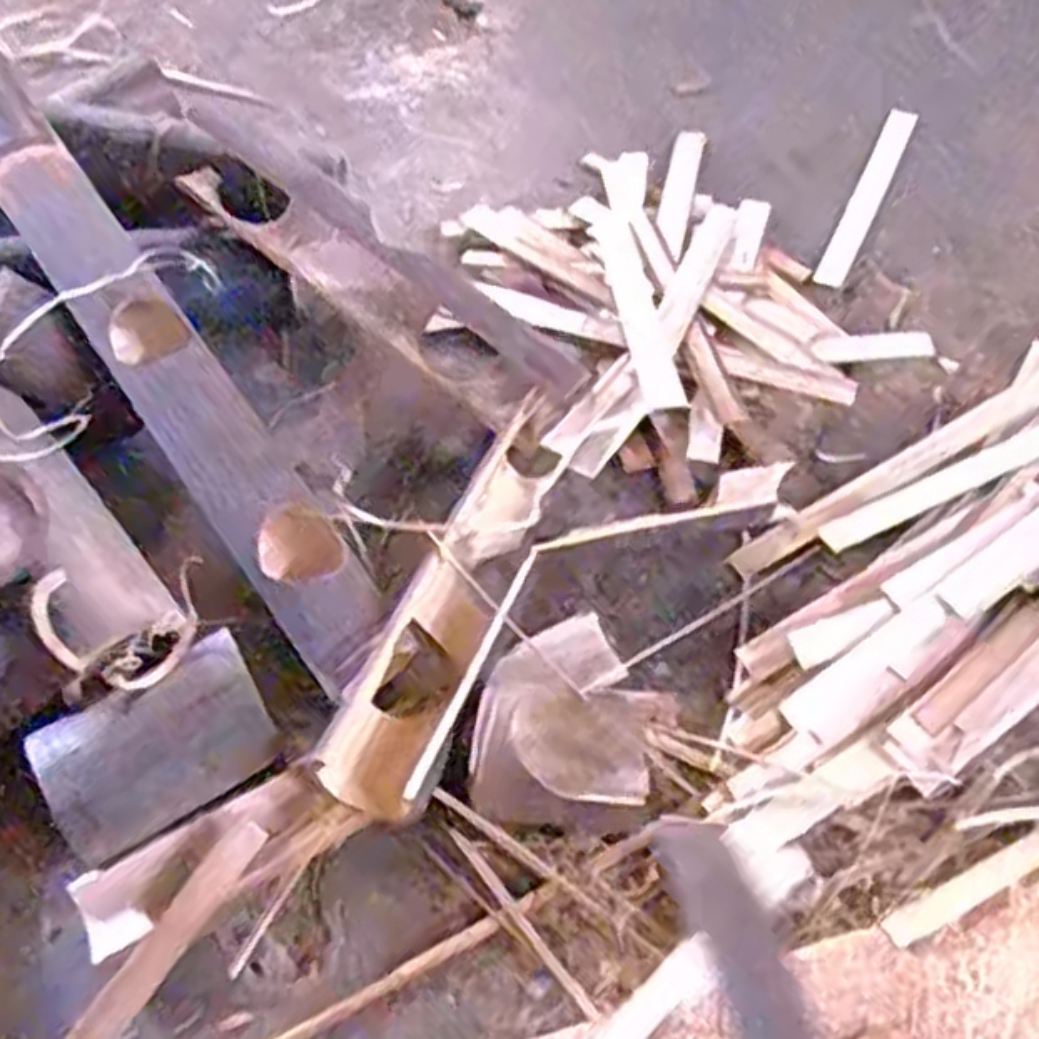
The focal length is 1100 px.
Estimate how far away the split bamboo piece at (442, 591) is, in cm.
68.1
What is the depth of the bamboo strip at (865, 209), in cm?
91.9
